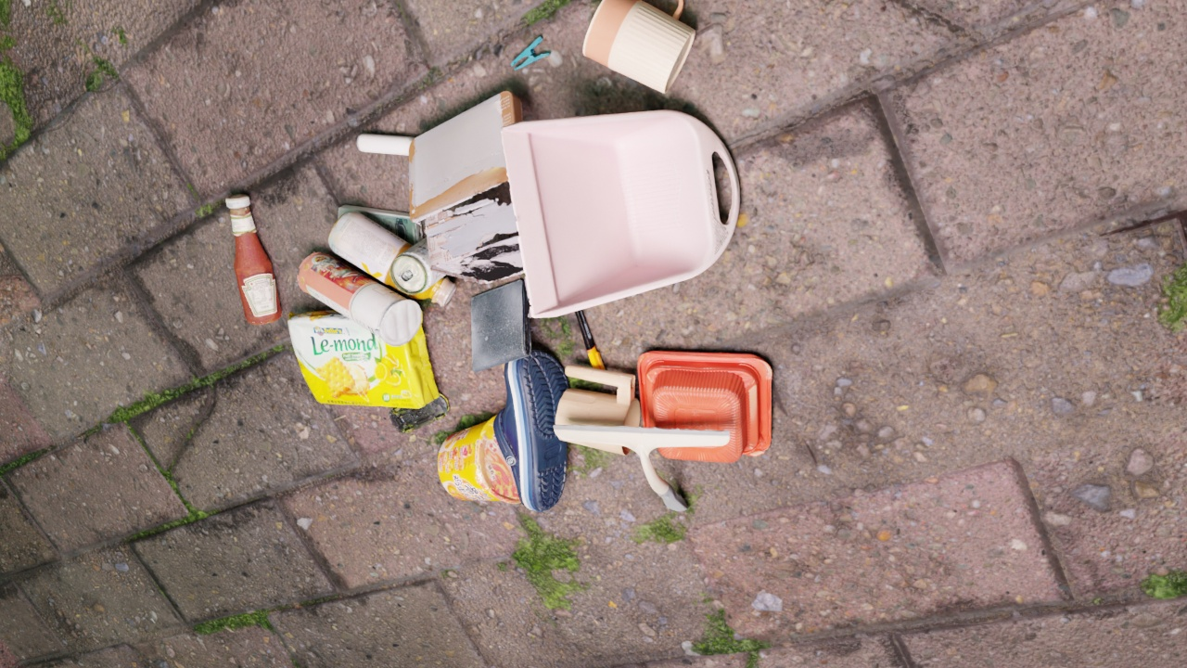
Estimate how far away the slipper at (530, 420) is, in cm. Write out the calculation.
Edge pixels: (534, 348), (532, 510)
Actual size parallel to the image plane ≈ 24.1 cm
Size in the image = √((534 − 532)² + (510 − 348)²) = 162 px
Focal length ≈ 850 px
Distance = focal length × actual size ÷ size in the image = 850 × 24.1 ÷ 162 = 126.5 cm
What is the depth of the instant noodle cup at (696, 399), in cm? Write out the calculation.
Edge pixels: (640, 404), (772, 404)
Actual size parallel to the image plane ≈ 18.2 cm
Size in the image = 772 − 640 = 132 px
Distance = focal length × actual size ÷ size in the image = 850 × 18.2 ÷ 132 = 117.2 cm
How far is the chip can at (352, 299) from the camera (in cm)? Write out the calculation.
Edge pixels: (299, 266), (418, 331)
Actual size parallel to the image plane ≈ 19.9 cm
Size in the image = √((418 − 299)² + (331 − 266)²) = 136 px
Distance = focal length × actual size ÷ size in the image = 850 × 19.9 ÷ 136 = 124.4 cm
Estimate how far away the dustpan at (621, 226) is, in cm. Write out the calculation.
Edge pixels: (513, 211), (740, 211)
Actual size parallel to the image plane ≈ 26.6 cm
Size in the image = 740 − 513 = 227 px
Distance = focal length × actual size ÷ size in the image = 850 × 26.6 ÷ 227 = 99.6 cm
